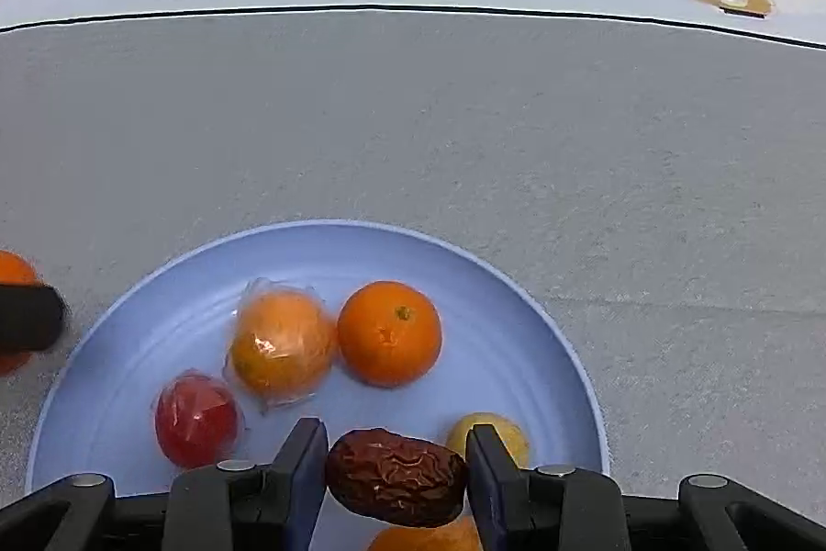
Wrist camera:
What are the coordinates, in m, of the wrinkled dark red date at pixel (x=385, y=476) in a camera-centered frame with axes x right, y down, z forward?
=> (-0.003, 0.040, 0.135)
